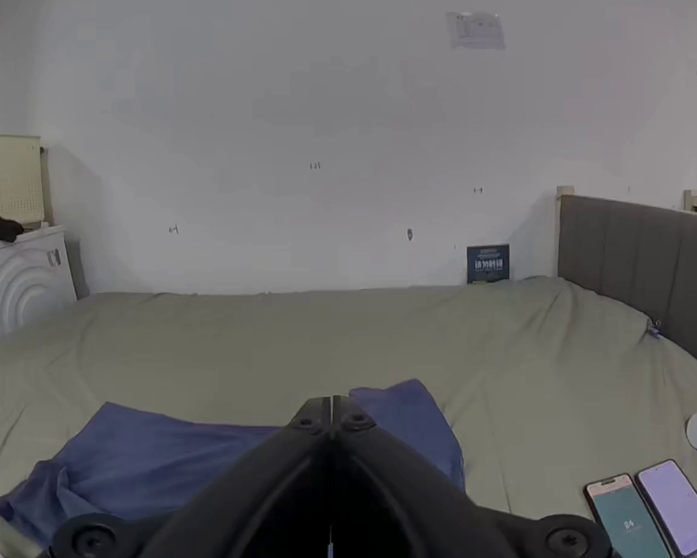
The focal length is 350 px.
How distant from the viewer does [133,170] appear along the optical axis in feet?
4.26

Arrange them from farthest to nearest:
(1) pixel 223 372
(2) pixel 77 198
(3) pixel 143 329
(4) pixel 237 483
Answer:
(2) pixel 77 198, (3) pixel 143 329, (1) pixel 223 372, (4) pixel 237 483

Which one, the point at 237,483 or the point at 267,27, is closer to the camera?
the point at 237,483

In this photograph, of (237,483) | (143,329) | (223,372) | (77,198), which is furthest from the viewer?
(77,198)

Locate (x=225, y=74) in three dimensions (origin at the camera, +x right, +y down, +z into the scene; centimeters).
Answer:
(-48.9, -81.7, 116.7)

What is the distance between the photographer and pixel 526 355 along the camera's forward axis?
674 millimetres

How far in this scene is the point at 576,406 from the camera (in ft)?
1.62

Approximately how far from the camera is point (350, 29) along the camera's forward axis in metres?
1.10

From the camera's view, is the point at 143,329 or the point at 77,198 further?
the point at 77,198

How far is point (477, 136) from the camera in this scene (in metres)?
1.18

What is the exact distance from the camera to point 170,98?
120.2 cm

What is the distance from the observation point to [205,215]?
133.1cm

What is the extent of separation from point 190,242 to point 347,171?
0.73 metres

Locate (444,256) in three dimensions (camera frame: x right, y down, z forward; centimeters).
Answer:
(37.5, -8.3, 131.3)

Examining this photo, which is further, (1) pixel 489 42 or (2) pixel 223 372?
(1) pixel 489 42

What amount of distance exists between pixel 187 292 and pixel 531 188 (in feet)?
4.96

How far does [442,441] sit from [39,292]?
5.351 feet

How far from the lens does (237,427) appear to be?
0.53 metres

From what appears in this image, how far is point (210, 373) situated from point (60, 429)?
352 mm

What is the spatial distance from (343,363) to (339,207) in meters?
0.71

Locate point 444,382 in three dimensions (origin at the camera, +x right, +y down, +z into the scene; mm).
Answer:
(184, 200, 635)

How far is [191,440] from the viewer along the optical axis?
19.29 inches

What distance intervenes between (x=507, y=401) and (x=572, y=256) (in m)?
0.77
